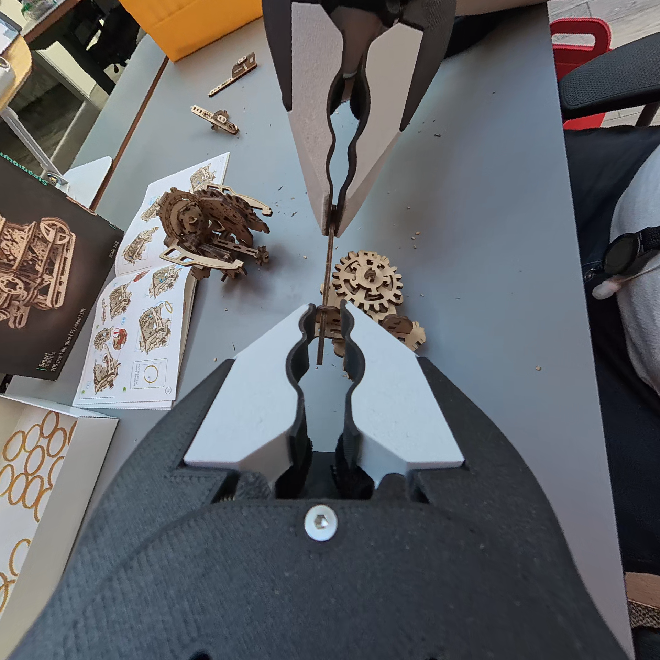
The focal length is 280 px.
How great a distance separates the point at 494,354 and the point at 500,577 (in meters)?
0.14

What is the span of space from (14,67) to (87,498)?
53.4 cm

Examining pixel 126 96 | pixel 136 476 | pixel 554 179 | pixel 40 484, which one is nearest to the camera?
pixel 136 476

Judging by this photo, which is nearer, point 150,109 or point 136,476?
point 136,476

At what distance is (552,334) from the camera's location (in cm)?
15.2

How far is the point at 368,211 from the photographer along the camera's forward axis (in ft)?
0.75

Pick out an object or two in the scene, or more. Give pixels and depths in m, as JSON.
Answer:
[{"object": "thin dark wooden strip", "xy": [327, 264], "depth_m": 0.165}, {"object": "pale gear assembly", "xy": [367, 282], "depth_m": 0.167}, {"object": "dark wooden model", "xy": [210, 232], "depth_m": 0.251}, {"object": "black box", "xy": [43, 271], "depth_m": 0.293}, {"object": "watch", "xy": [628, 250], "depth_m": 0.203}, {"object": "grey table", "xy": [482, 232], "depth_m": 0.187}]

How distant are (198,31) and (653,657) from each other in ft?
2.85

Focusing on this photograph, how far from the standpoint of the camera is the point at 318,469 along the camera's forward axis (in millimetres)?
168

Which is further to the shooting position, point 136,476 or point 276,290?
point 276,290

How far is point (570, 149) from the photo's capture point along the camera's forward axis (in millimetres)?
326

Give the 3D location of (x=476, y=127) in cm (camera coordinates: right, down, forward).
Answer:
(11.5, -15.9, 21.7)

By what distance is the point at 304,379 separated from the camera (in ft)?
0.65

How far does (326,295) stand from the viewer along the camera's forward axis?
15.8cm

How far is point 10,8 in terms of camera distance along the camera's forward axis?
276.6cm

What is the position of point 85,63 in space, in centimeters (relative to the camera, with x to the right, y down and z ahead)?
(-162.8, -177.2, 184.3)

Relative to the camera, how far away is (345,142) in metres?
0.27

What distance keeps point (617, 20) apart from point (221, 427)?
6.168 feet
